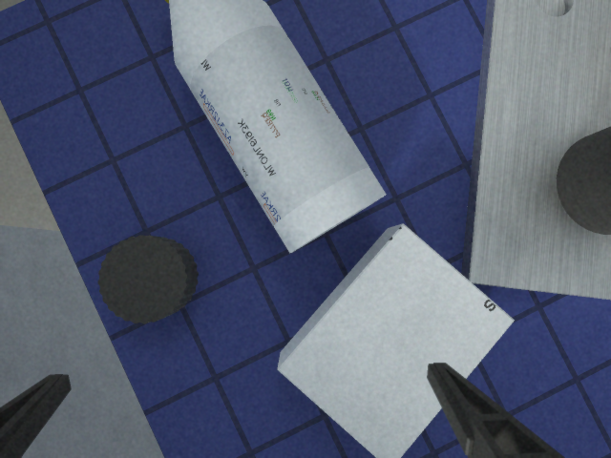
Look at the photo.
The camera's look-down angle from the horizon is 86°.
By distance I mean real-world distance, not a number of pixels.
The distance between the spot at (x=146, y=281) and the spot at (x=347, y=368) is 10.4 centimetres.
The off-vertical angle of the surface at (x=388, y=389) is 90°.
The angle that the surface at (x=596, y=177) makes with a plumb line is 0°.
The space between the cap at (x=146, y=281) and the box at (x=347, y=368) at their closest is 5.6 centimetres.
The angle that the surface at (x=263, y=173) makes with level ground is 43°.
